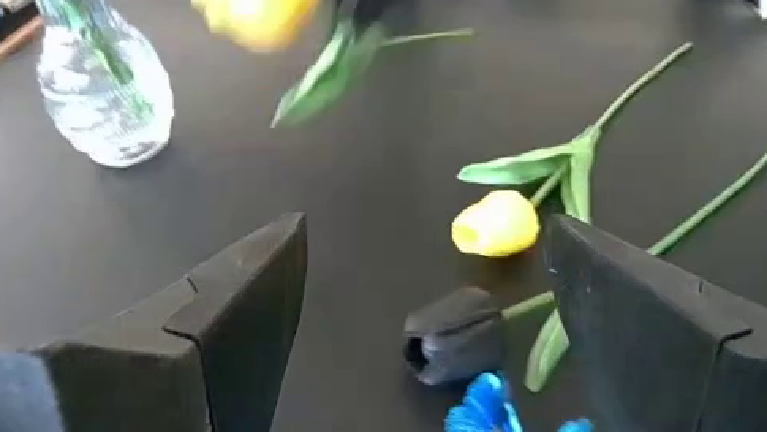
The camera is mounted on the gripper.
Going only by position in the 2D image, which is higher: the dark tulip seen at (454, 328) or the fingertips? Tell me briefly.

In the 2D image, the fingertips appear higher than the dark tulip seen at (454, 328).

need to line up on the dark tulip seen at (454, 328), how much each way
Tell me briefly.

1.7cm to the right and 8.2cm down.

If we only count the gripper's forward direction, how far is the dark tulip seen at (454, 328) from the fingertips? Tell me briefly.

7.3cm or so.

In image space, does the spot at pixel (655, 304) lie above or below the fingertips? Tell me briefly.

In the image, the spot at pixel (655, 304) is below the fingertips.

